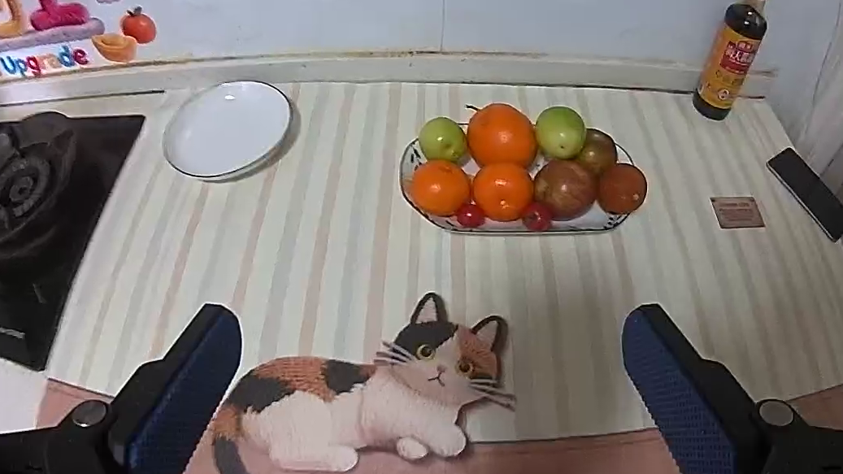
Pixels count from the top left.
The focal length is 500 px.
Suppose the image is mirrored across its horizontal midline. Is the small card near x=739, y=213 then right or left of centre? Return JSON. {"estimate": "right"}
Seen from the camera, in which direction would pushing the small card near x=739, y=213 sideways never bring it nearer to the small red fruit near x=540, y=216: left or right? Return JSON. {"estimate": "right"}
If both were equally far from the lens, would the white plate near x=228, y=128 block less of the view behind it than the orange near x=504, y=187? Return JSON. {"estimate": "no"}
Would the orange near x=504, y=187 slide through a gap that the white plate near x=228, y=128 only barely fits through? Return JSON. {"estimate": "yes"}
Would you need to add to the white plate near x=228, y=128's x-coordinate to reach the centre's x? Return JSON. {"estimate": "yes"}
